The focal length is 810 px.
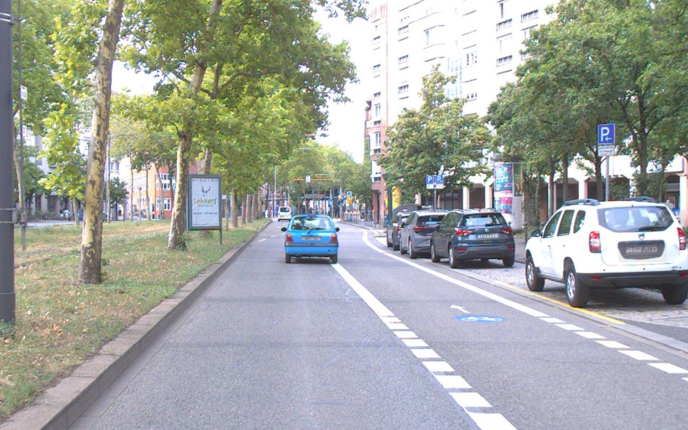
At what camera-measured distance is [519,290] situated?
16.0 meters

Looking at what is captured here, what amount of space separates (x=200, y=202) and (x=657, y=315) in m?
20.5

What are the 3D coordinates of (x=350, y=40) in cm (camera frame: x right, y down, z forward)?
(25, -715, 3498)

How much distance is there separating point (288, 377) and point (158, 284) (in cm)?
673

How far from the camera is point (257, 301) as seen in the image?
13.5 m

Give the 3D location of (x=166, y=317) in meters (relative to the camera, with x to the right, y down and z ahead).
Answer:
(-2.28, 1.25, 10.33)

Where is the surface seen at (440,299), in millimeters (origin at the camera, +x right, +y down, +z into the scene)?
(1668, 1410, 14263)

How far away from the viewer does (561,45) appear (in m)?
23.1

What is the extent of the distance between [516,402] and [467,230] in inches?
605

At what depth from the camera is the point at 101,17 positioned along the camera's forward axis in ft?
43.9

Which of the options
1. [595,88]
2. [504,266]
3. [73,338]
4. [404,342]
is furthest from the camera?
[504,266]

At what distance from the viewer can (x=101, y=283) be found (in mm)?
13422

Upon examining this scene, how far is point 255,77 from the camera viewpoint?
36887mm

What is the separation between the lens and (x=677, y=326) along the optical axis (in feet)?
35.9

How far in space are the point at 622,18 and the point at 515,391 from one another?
10.1m

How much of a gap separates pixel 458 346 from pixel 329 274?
34.5 feet

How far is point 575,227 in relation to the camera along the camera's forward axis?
1366 cm

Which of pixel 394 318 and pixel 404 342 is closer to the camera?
pixel 404 342

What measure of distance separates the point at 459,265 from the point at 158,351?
14468mm

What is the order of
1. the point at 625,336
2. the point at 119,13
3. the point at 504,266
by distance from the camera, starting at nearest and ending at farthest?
the point at 625,336
the point at 119,13
the point at 504,266

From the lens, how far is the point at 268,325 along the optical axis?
10765mm

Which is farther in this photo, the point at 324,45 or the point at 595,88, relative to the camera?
the point at 324,45

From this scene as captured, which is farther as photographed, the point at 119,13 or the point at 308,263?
the point at 308,263
